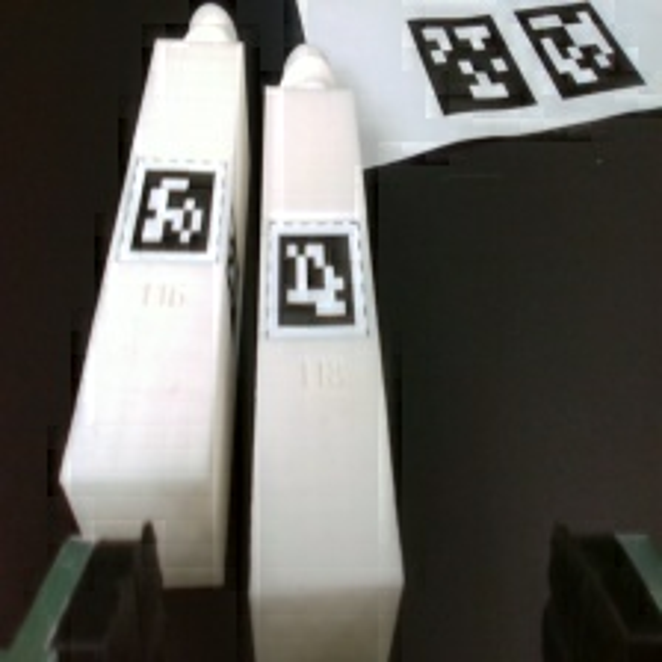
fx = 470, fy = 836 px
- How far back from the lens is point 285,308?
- approximately 4.7 in
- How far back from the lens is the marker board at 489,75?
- approximately 8.8 in
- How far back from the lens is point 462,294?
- approximately 6.6 in
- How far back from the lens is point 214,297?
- approximately 4.7 in
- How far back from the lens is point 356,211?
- approximately 5.4 in
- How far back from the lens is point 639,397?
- approximately 6.0 in
